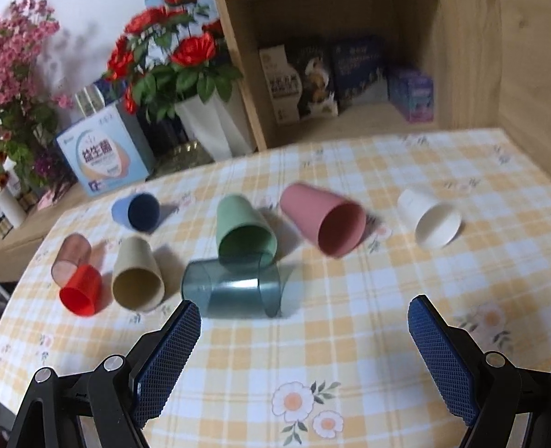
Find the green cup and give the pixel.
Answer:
[244, 229]

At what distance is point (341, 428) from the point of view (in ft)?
0.62

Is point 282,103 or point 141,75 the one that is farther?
point 282,103

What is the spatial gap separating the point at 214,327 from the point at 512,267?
355 millimetres

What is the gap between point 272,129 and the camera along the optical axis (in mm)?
671

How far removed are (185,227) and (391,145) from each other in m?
0.41

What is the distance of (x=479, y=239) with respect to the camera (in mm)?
287

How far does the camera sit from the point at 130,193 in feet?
2.10

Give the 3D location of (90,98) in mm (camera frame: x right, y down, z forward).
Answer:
(-585, -387, 681)

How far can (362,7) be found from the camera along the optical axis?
60.9 centimetres

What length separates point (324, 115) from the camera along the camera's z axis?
2.367ft

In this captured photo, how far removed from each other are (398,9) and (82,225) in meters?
1.01

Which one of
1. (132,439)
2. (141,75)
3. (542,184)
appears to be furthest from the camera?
(141,75)

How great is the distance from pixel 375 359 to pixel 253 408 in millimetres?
122

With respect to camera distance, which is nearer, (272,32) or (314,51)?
(314,51)

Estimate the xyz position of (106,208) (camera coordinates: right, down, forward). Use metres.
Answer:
(-0.423, -0.039, 0.619)

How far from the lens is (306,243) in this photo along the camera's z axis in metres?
0.36

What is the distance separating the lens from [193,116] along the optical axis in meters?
0.55
